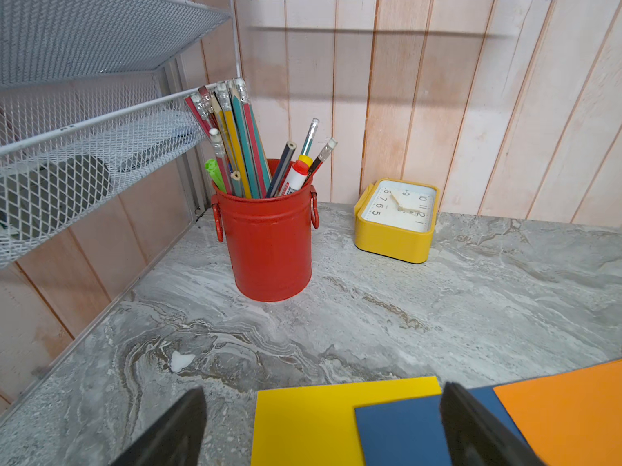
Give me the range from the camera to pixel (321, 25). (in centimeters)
37.0
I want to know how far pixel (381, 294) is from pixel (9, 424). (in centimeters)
32.0
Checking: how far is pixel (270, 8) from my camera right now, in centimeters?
37.4
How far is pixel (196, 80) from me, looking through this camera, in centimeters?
39.9
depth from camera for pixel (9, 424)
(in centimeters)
20.8
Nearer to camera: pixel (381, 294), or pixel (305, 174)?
pixel (305, 174)
